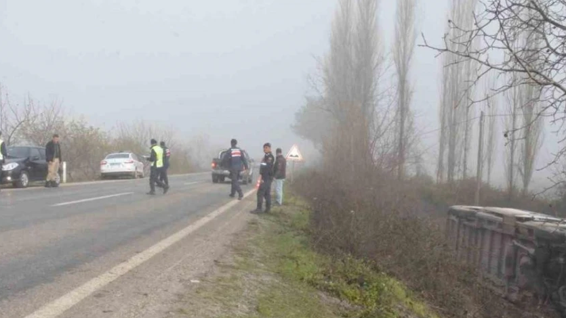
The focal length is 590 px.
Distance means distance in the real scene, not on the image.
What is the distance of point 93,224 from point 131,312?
5.49 m

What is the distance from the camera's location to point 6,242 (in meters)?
7.73

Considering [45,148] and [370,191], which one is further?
[45,148]

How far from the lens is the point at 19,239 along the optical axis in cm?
800

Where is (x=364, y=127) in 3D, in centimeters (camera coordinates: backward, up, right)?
(-2428, 130, 337)

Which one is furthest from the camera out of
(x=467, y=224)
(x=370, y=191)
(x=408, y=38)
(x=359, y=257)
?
(x=408, y=38)

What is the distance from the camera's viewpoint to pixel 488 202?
26432mm

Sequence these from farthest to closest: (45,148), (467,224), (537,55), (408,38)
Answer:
(408,38) → (45,148) → (467,224) → (537,55)

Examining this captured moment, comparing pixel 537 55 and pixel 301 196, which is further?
pixel 301 196

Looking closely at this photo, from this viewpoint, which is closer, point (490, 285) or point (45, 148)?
point (490, 285)

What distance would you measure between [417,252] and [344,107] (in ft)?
61.5

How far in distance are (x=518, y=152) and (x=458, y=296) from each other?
20.6 m

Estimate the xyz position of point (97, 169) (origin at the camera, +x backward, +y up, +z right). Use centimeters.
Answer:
(-3690, -67, -1169)

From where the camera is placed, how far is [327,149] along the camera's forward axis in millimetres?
30521

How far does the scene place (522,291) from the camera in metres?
11.4

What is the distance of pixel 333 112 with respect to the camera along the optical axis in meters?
30.7

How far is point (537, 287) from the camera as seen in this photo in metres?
11.2

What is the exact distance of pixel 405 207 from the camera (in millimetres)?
16146

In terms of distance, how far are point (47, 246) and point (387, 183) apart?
16.6 metres

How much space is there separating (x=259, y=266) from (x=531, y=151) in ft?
76.0

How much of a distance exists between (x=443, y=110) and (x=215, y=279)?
31.3 m

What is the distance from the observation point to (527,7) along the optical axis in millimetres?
6184

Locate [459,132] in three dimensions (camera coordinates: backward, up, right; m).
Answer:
(-36.30, 1.61, 10.93)
